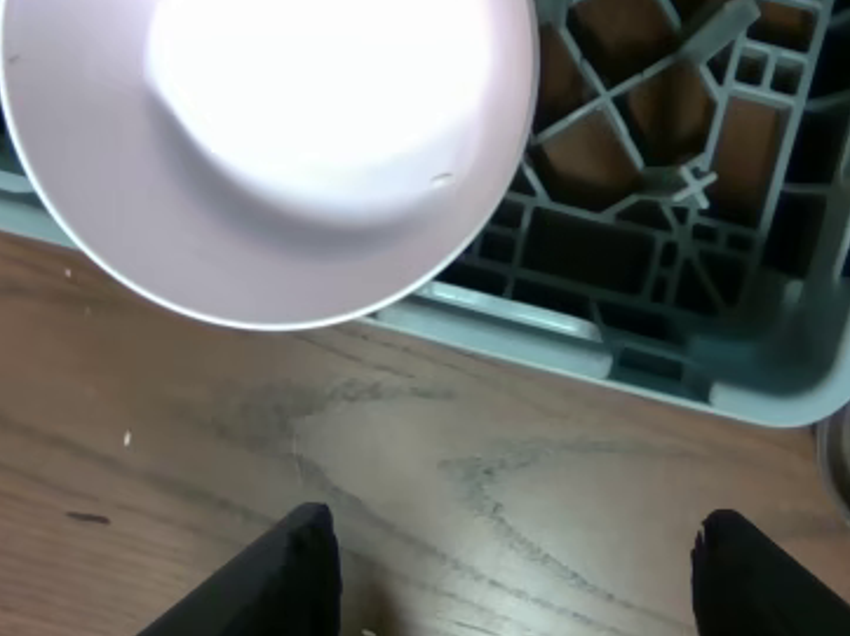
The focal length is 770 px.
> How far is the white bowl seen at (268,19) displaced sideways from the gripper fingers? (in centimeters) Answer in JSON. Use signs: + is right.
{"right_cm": -6.2}
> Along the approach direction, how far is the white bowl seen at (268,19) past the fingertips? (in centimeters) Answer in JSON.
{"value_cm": 13.0}
